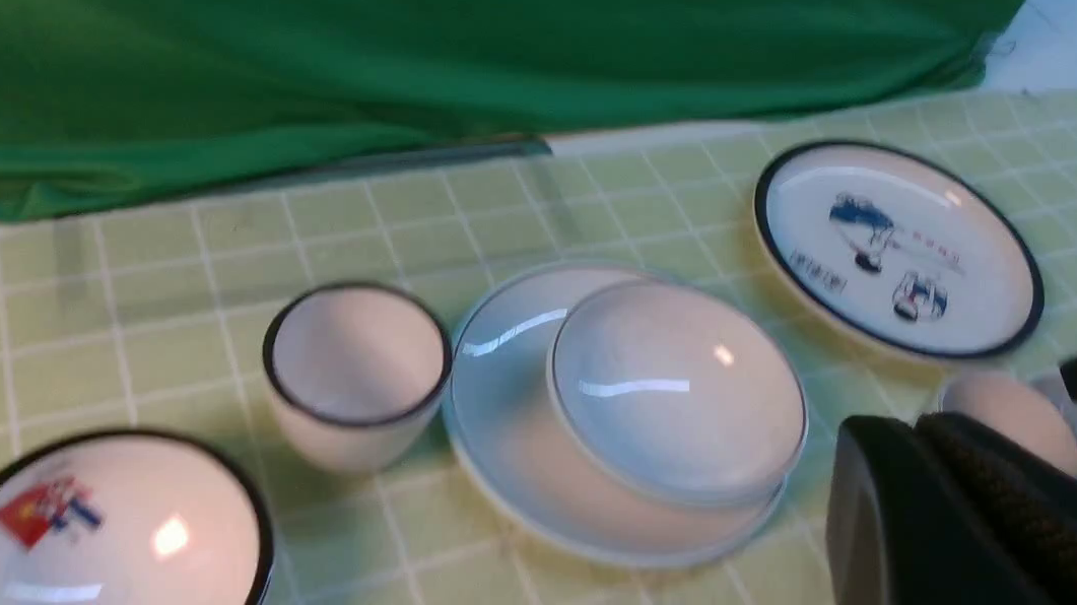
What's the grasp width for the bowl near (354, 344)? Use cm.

7.3

